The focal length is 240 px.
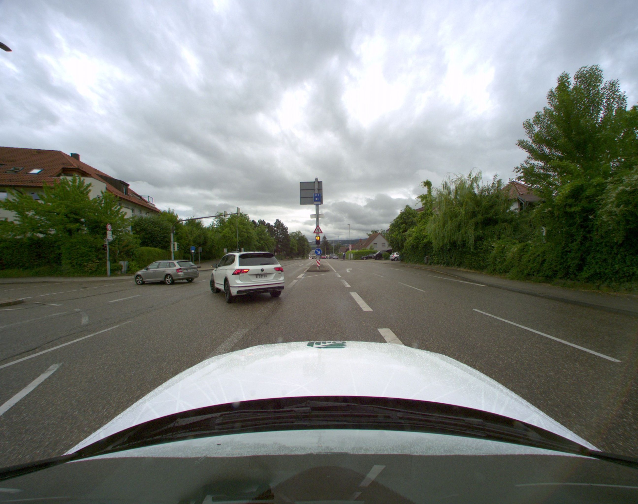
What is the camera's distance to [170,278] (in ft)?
46.5

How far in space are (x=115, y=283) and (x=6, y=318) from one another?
10490 mm

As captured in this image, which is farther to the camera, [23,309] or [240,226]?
[240,226]

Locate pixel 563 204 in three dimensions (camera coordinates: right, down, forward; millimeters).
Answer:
(8738, -1646, 8703)

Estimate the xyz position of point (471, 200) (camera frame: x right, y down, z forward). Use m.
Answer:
(9.73, -3.27, 15.70)

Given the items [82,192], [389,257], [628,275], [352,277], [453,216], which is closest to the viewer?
[628,275]

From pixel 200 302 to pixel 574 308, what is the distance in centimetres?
1090

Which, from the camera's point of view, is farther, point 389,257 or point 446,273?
point 389,257

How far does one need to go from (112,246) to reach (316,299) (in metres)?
22.6

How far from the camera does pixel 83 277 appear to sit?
19204mm

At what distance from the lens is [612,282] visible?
7.99m

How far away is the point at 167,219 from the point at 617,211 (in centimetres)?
4631

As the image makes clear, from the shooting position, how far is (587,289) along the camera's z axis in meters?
8.36

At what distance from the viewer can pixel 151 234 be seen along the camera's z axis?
3127 centimetres

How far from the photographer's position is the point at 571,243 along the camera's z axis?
895 centimetres

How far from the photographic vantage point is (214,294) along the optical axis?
9.63 m

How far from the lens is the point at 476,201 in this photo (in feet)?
54.2

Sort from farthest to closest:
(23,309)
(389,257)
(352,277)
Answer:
(389,257) > (352,277) > (23,309)

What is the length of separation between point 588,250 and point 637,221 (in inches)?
66.9

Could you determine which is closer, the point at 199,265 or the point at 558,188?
the point at 558,188

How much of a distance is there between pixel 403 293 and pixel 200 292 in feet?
27.1

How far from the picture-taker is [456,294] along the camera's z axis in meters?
8.39

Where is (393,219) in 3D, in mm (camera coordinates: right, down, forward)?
(10032, -4386, 34332)
